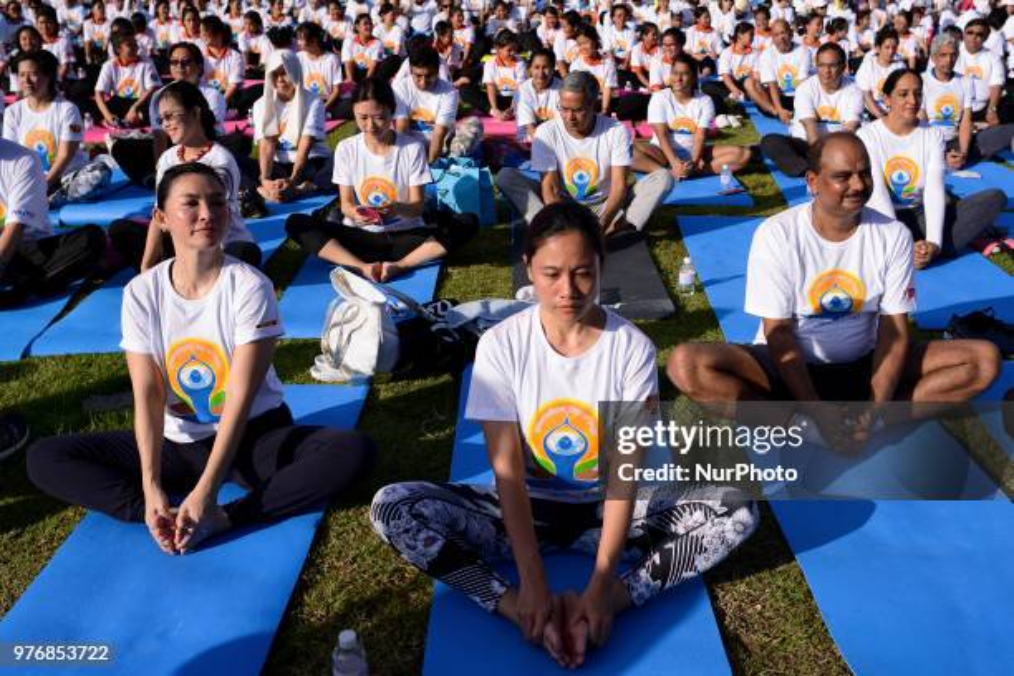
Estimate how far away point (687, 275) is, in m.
6.332
